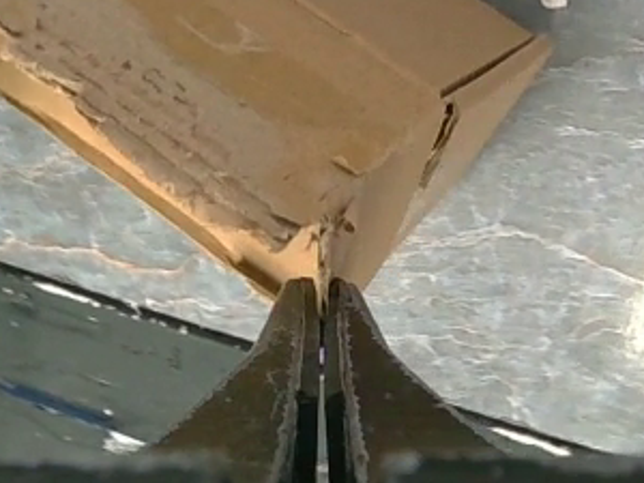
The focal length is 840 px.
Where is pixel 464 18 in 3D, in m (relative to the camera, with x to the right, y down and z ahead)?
(0.036, -0.057, 0.210)

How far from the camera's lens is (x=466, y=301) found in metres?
0.293

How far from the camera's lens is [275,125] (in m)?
0.130

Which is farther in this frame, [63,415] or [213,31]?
[63,415]

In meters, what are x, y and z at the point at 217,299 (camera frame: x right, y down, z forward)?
(-0.040, 0.022, 0.329)

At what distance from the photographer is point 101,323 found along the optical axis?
13.91 inches

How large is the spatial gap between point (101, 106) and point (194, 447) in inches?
2.36

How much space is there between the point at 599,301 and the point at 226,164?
0.190m

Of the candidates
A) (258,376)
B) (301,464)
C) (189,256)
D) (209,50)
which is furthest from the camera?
(189,256)

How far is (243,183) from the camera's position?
120 millimetres

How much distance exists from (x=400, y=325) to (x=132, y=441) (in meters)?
0.139

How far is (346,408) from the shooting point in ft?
0.301

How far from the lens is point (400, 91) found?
0.494ft

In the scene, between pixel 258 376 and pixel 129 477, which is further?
pixel 258 376

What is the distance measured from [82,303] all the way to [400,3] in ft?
0.709

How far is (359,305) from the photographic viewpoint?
133 mm

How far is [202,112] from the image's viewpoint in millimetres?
127

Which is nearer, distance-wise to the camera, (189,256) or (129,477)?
(129,477)

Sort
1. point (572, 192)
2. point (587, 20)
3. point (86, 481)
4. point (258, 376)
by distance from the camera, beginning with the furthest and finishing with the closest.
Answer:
point (572, 192)
point (587, 20)
point (258, 376)
point (86, 481)

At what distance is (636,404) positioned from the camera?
0.941 feet

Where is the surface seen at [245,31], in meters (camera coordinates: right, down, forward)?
(-0.013, -0.037, 0.145)

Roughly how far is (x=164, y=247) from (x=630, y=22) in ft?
0.613

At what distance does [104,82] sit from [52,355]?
0.883 feet
